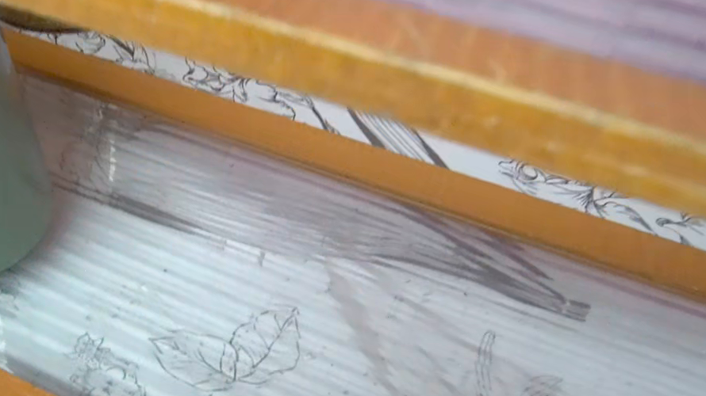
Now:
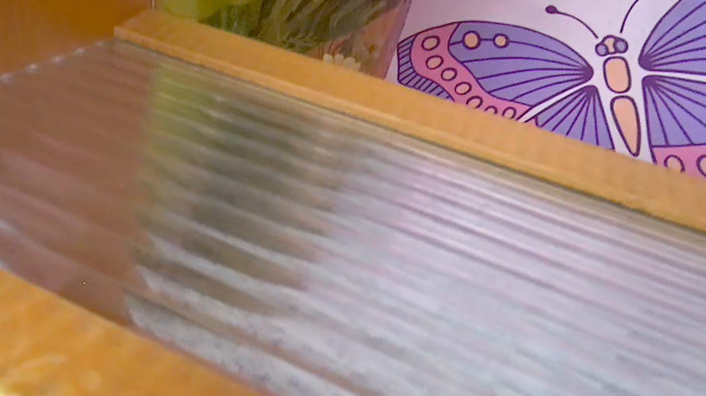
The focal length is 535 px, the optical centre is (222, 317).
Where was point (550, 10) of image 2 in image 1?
out of view
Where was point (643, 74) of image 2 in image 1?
out of view
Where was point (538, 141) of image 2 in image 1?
out of view
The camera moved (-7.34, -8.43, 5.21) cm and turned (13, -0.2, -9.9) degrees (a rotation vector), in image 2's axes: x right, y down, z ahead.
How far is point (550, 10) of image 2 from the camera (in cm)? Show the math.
In image 1: out of view, so can't triangulate
Depth by eye ≈ 41.3 cm
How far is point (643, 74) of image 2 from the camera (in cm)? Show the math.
In image 1: out of view, so can't triangulate
Depth by eye ≈ 39.0 cm
